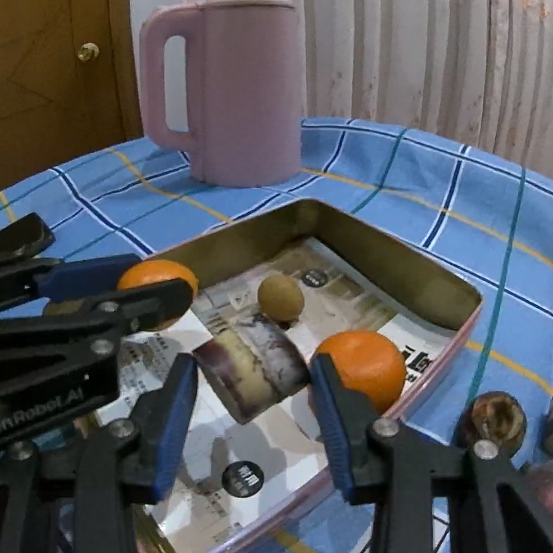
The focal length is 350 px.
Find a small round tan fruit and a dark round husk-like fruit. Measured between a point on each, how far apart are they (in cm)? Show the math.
Small round tan fruit: at (280, 297), depth ≈ 20.3 cm
Dark round husk-like fruit: at (492, 417), depth ≈ 12.6 cm
Gap across the image ≈ 11.3 cm
Depth gap = 20.3 − 12.6 = 7.7 cm
Distance = √(gap across the image² + depth gap²) = √(11.3² + 7.7²) = 13.7 cm
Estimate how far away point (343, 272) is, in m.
0.24
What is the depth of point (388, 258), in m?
0.21
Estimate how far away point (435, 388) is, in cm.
15.9
